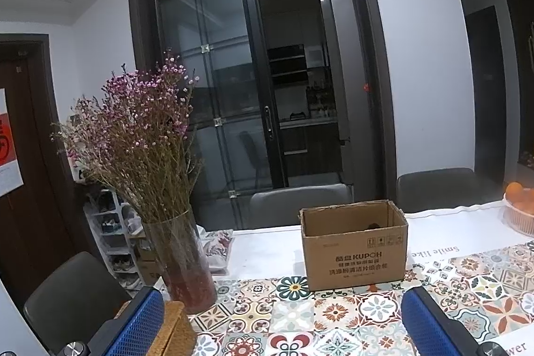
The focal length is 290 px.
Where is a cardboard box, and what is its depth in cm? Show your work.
Position in the image: (354, 244)
Edge pixels: (303, 250), (407, 238)
Apparent size = √((407 − 303)² + (250 − 238)²) = 105 px
True size ≈ 22.9 cm
Depth = focal length × true size / apparent size = 290 × 22.9 / 105 = 63.2 cm
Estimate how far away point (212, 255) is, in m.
0.792
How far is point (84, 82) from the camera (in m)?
1.631
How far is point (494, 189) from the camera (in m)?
2.666
